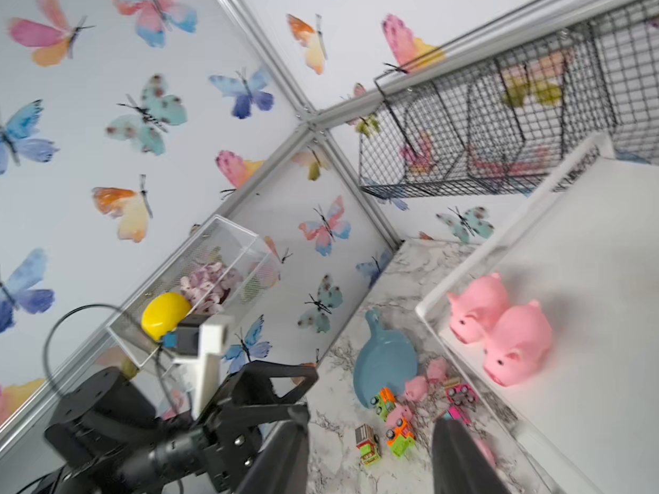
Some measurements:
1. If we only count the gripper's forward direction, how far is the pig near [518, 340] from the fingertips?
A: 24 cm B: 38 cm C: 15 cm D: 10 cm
D
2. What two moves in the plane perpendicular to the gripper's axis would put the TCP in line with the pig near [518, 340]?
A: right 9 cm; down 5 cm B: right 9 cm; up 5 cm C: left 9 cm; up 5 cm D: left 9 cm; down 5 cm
A
